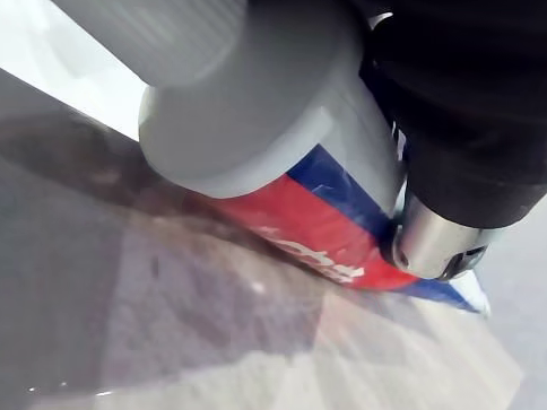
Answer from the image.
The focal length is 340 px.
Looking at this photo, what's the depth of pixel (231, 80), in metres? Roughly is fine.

About 0.09 metres from the camera.

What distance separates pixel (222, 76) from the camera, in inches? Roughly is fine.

I'd say 4 inches.

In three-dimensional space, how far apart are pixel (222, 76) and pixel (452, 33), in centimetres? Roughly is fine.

approx 6 centimetres

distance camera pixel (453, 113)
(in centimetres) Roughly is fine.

Roughly 8 centimetres.

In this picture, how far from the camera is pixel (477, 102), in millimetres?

I'd say 67 millimetres.

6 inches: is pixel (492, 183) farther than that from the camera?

No

